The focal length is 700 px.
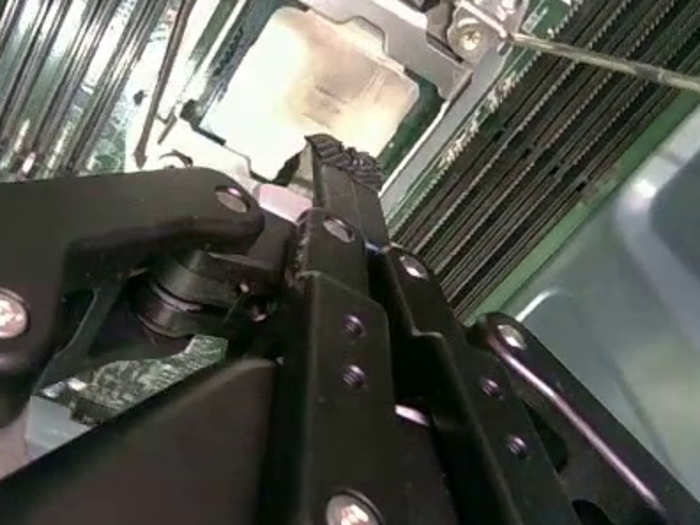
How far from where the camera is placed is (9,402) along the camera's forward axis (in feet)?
0.217

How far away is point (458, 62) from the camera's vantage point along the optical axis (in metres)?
0.175

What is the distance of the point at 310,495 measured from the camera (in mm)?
64

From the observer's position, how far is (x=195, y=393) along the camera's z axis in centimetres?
7.8

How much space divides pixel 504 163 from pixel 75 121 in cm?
11.7

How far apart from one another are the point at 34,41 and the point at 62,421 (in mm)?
155

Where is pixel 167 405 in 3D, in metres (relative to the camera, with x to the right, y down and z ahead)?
(-0.019, 0.015, 0.074)

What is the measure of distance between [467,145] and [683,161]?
0.059m

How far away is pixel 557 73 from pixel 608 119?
0.021 metres

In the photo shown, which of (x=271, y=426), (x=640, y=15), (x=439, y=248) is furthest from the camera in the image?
(x=439, y=248)

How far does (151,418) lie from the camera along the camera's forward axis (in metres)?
0.071

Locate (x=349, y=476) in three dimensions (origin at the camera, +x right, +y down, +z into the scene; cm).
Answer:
(0.0, 2.1, 6.9)

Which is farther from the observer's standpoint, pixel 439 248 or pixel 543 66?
pixel 439 248

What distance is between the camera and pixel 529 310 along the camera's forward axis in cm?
22.3

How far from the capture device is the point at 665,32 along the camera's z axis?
181 millimetres

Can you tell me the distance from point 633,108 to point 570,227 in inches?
1.54

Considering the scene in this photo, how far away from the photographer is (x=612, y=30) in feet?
0.588

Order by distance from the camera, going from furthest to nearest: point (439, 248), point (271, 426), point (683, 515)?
point (439, 248) → point (683, 515) → point (271, 426)

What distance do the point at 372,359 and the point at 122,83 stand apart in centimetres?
11.9

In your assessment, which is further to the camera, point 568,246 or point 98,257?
point 568,246

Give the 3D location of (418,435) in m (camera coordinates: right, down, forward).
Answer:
(0.009, 0.022, 0.093)

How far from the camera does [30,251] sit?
76mm

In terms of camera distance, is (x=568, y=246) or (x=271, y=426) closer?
(x=271, y=426)
